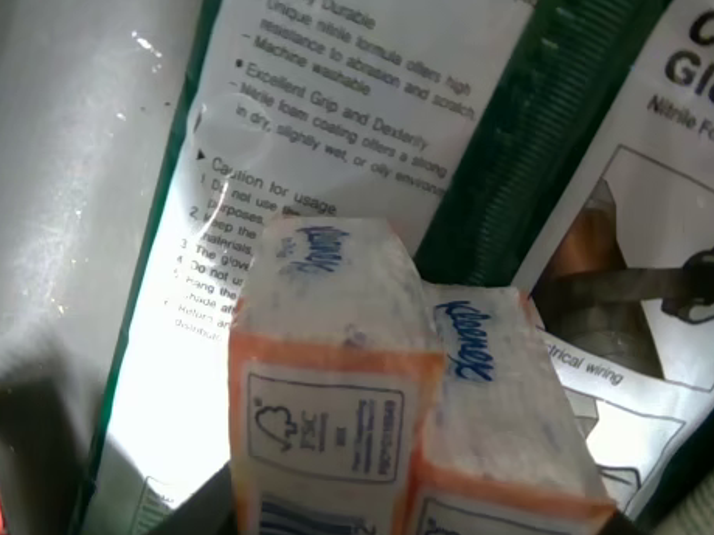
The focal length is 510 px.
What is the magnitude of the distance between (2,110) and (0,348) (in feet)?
0.185

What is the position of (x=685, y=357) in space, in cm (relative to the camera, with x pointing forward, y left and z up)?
(10.2, -7.0, -1.9)

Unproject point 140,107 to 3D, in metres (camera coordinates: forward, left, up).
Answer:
(0.096, 0.040, 0.030)

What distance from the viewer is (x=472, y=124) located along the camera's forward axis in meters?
0.089

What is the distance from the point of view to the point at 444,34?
0.085m

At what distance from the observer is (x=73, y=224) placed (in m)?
0.108

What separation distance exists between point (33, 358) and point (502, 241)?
0.360 feet

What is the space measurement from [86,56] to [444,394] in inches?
3.35

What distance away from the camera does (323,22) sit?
86mm

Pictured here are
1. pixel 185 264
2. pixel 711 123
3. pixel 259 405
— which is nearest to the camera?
pixel 259 405

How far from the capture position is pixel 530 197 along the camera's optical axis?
9.2cm

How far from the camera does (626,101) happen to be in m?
0.085

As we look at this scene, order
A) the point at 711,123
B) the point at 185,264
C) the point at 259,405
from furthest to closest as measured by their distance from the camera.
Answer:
the point at 185,264 > the point at 711,123 > the point at 259,405

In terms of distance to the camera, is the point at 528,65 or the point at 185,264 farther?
the point at 185,264

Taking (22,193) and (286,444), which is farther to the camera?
(22,193)

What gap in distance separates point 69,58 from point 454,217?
0.075 m

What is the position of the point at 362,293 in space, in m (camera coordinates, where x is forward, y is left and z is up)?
(0.071, -0.001, -0.004)

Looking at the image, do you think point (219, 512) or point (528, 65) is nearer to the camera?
point (219, 512)

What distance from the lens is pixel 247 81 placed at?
0.091m

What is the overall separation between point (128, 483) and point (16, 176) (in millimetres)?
76

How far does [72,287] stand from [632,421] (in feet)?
0.416

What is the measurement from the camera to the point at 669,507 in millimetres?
118

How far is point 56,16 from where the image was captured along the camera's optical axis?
0.288 ft
